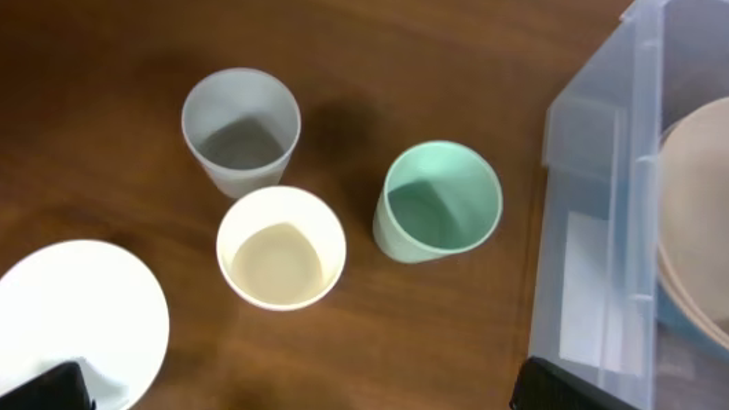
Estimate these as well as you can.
Query: How far is the fingertip position from the green cup (mm)?
Result: 291 mm.
